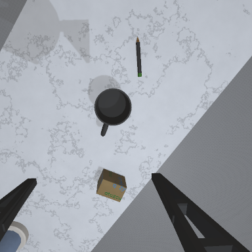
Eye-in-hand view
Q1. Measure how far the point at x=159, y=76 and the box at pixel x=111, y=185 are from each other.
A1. ~29.2 cm.

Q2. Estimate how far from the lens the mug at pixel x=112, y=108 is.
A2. ~42.0 cm.

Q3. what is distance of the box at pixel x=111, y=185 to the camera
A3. ~40.9 cm.

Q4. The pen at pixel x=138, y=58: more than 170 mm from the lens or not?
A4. Yes.

